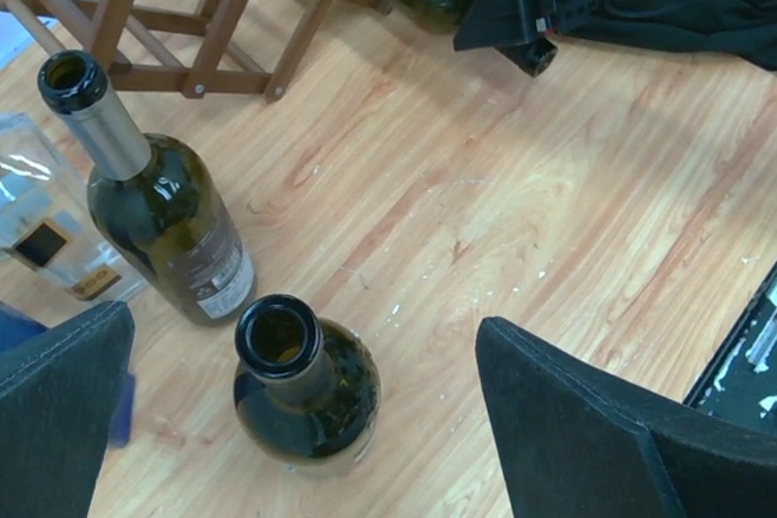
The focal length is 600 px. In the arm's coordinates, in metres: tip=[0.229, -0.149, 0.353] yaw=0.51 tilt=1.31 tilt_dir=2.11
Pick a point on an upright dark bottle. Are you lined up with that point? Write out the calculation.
Upright dark bottle: pixel (304, 378)
Where the gripper would land, going straight down: (339, 414)
Gap right in the picture ≈ -0.007 m
Gap up in the picture ≈ 0.000 m
Picture right, in the arm's axes = (cos(yaw), sin(yaw)) = (cos(0.51), sin(0.51)) = (0.873, 0.488)
Picture up, in the arm's axes = (-sin(yaw), cos(yaw)) = (-0.488, 0.873)
Move = gap right × picture right + gap up × picture up = -0.007 × (0.873, 0.488) + 0.000 × (-0.488, 0.873) = (-0.006, -0.003) m
New position = tip + move = (0.229, -0.149) + (-0.006, -0.003) = (0.223, -0.152) m
Distance to move = √((-0.006)² + (-0.003)²) = 0.007 m
Lined up (within 0.02 m)? 0.007 < 0.02, so yes
